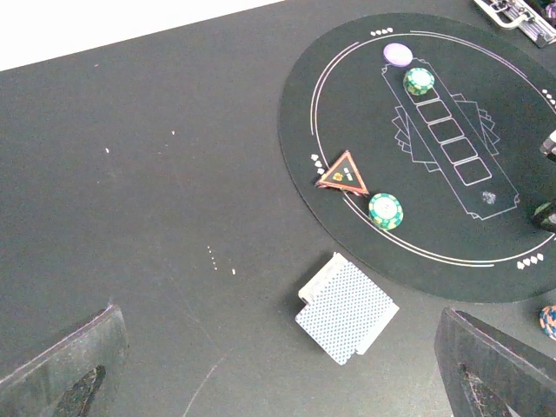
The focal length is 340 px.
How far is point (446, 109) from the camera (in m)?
0.506
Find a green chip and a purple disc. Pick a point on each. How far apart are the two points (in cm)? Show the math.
Green chip: pixel (385, 208), depth ≈ 41.4 cm
Purple disc: pixel (398, 56), depth ≈ 53.7 cm
Gap in the image plane ≈ 25.0 cm
Depth gap = 53.7 − 41.4 = 12.3 cm
Total distance = √(gap in the image plane² + depth gap²) = √(25.0² + 12.3²) = 27.9 cm
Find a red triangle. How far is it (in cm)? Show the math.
Location: (342, 177)
Edge pixels: (330, 166), (360, 195)
Span in the image = √((360 − 330)² + (195 − 166)²) = 42 px
Real span ≈ 5.2 cm
Depth = focal length × real span ÷ span in the image = 340 × 5.2 ÷ 42 = 42.1 cm
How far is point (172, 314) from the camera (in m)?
0.363
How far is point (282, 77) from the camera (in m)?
0.503
